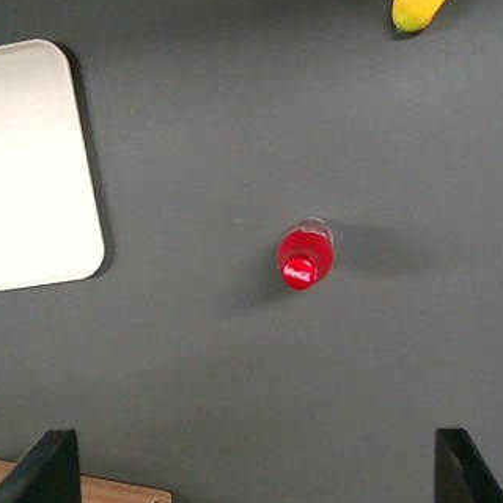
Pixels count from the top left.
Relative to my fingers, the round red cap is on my right.
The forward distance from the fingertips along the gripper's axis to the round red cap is 322 mm.
